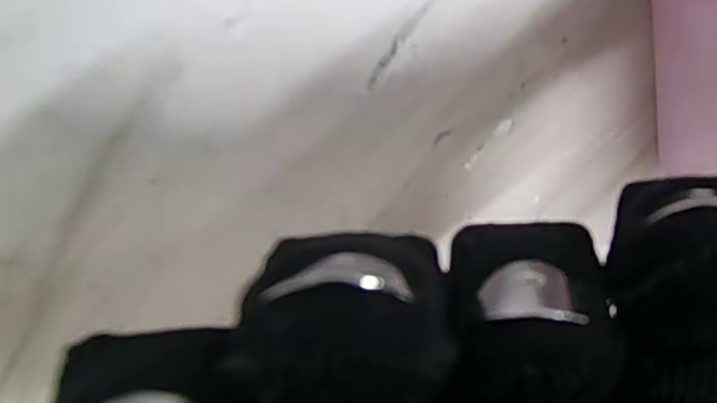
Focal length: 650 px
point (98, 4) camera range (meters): 0.084
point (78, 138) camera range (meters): 0.097
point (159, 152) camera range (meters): 0.104
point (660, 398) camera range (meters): 0.078
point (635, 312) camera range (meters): 0.078
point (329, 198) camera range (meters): 0.127
